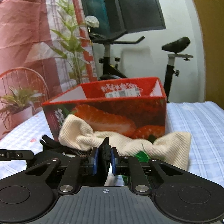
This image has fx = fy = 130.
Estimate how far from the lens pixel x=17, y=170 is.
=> Around 24.1 cm.
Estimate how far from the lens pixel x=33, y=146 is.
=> Around 34.8 cm.
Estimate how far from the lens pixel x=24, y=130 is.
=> Around 46.0 cm.
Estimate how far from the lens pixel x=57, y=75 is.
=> Around 79.0 cm.
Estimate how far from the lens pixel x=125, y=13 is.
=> Around 118.1 cm.
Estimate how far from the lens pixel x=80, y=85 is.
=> Around 49.4 cm.
